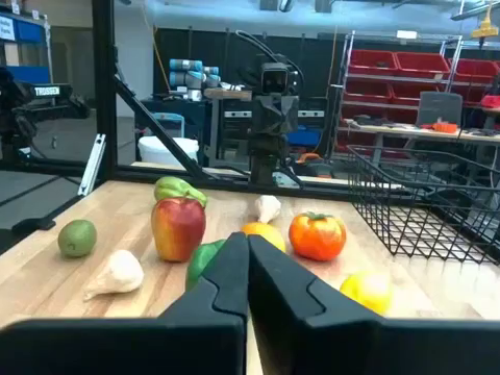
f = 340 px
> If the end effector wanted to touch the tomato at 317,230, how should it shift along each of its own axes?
right 12.9 cm; down 16.4 cm; forward 32.6 cm
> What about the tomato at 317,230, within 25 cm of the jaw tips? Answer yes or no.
no
